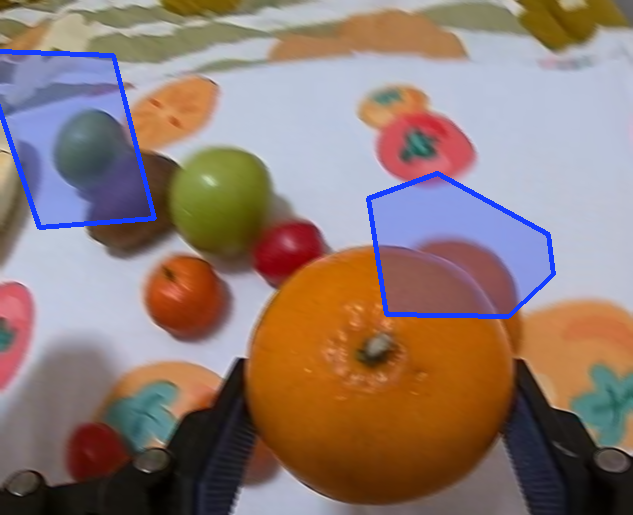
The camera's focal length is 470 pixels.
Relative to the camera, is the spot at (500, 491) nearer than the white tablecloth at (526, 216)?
Yes.
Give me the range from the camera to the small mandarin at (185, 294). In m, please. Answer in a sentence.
From the viewpoint of this photo, the small mandarin at (185, 294) is 0.211 metres away.
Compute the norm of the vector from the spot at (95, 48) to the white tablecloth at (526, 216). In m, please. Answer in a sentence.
The 3D distance between the spot at (95, 48) and the white tablecloth at (526, 216) comes to 0.868 metres.
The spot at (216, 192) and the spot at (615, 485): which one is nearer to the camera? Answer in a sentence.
Comparing the spot at (216, 192) and the spot at (615, 485), the smaller distance from the camera belongs to the spot at (615, 485).
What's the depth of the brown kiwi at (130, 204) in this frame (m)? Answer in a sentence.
Seen from the camera, the brown kiwi at (130, 204) lies at a depth of 0.245 metres.
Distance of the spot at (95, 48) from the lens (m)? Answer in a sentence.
The distance from the camera to the spot at (95, 48) comes out to 0.775 metres.
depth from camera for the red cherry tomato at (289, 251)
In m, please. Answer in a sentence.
Measured from the camera, the red cherry tomato at (289, 251) is 0.219 metres away.
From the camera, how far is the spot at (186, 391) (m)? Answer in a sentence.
The camera sees the spot at (186, 391) at a depth of 0.213 metres.
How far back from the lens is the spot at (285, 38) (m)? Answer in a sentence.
Relative to the camera, the spot at (285, 38) sits at a depth of 0.674 metres.
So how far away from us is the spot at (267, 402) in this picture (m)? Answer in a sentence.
Relative to the camera, the spot at (267, 402) sits at a depth of 0.093 metres.
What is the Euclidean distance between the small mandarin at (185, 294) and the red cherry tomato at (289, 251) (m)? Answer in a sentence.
A string stretched from the small mandarin at (185, 294) to the red cherry tomato at (289, 251) would measure 0.053 metres.
